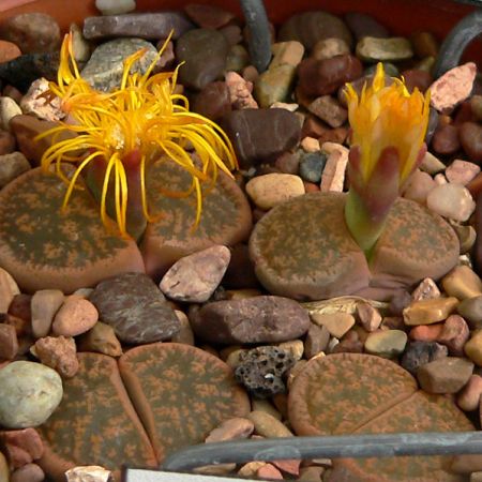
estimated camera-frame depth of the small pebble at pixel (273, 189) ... 26.0 cm
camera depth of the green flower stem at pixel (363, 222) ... 24.5 cm
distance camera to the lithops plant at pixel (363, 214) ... 24.4 cm
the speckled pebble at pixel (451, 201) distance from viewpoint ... 26.1 cm
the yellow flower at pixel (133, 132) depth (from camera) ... 23.7 cm
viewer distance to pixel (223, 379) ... 23.8 cm
